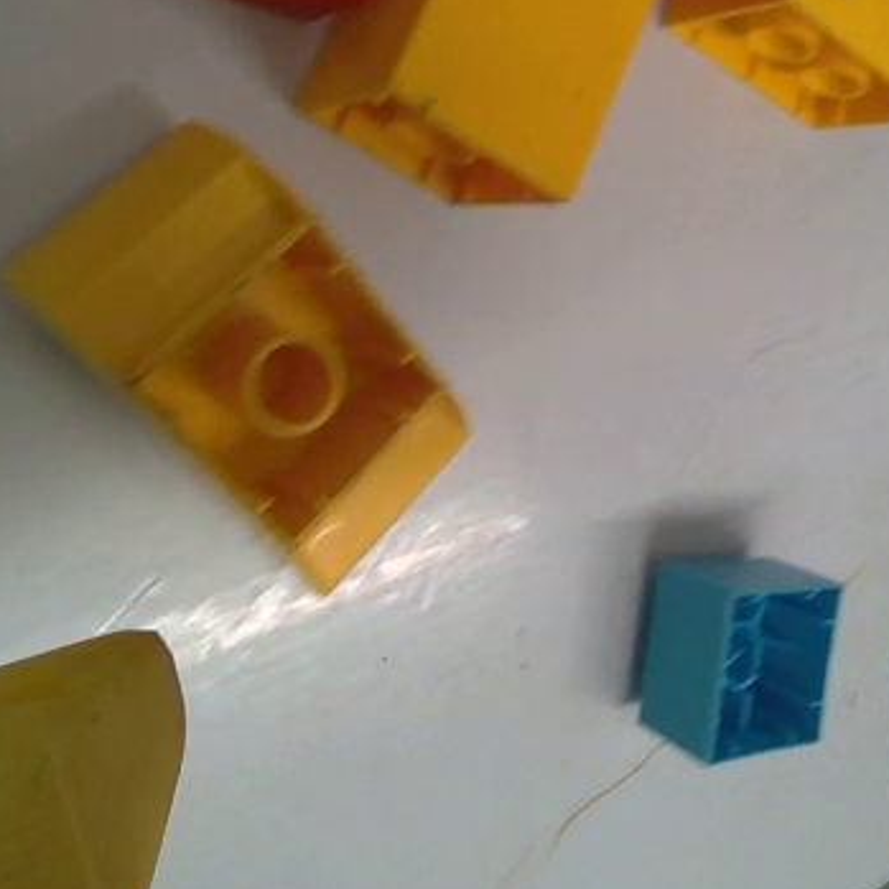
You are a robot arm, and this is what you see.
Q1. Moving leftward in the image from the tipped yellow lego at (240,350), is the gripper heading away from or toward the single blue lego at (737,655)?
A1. away from

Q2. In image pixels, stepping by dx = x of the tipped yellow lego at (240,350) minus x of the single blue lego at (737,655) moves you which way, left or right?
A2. left

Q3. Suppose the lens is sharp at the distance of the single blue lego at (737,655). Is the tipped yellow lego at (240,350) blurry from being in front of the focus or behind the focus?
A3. in front of the focus

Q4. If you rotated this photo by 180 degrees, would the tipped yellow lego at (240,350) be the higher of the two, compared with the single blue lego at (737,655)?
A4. no

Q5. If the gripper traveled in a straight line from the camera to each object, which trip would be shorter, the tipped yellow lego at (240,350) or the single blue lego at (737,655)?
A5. the tipped yellow lego

